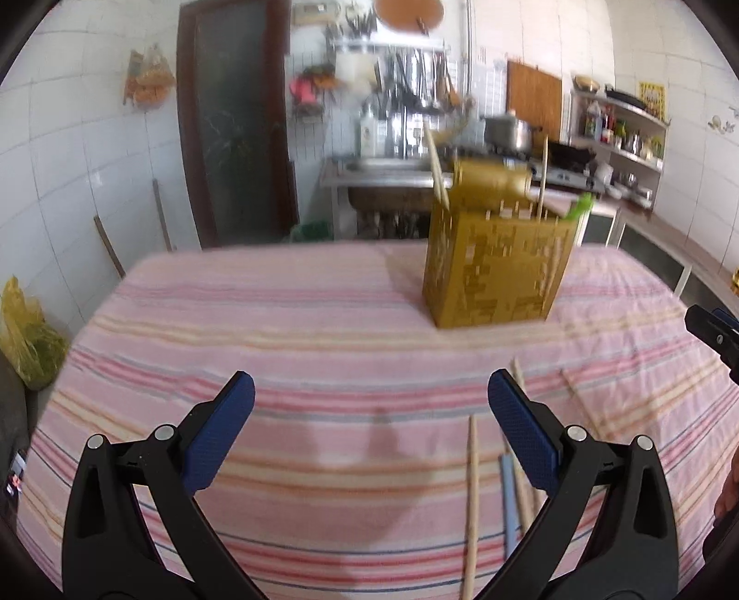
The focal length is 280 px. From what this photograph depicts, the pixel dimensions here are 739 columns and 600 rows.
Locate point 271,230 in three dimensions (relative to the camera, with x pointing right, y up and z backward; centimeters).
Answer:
(-58.1, 37.6, -159.1)

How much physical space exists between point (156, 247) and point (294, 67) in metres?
1.27

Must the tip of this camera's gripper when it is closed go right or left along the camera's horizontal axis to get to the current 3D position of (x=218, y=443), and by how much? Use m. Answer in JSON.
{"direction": "left", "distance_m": 0.047}

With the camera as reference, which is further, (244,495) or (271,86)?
(271,86)

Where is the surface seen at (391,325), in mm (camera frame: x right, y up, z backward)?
(24, -33, -304)

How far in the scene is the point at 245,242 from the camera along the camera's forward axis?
5.312 feet

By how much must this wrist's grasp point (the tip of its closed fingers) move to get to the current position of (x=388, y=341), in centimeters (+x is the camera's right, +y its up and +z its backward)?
(1.9, -1.2, -15.2)

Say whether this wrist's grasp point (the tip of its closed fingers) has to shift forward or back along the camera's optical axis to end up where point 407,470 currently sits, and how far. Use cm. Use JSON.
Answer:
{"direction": "forward", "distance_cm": 4.4}

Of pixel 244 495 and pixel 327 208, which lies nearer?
pixel 244 495

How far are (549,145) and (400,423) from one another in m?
1.61

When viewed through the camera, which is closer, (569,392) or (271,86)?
(569,392)

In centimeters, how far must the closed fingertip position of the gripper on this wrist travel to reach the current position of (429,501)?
11.6

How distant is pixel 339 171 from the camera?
102.7cm

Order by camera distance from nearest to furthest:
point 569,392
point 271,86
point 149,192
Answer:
1. point 569,392
2. point 271,86
3. point 149,192

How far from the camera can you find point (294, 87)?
3.660ft

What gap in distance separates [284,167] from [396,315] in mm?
1370

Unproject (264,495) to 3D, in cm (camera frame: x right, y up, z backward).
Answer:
(-7.3, -14.0, -15.2)

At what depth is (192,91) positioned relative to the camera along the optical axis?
102.9 cm

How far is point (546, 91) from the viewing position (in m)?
1.17

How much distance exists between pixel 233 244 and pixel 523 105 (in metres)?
1.97

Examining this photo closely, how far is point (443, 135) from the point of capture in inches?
51.97

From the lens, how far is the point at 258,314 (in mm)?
310

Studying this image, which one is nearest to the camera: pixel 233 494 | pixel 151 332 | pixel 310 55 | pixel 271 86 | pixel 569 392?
pixel 233 494

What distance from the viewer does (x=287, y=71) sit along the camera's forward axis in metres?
1.07

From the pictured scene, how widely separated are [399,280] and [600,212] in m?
1.41

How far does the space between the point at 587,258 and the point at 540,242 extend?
12.17 inches

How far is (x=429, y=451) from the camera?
0.612 ft
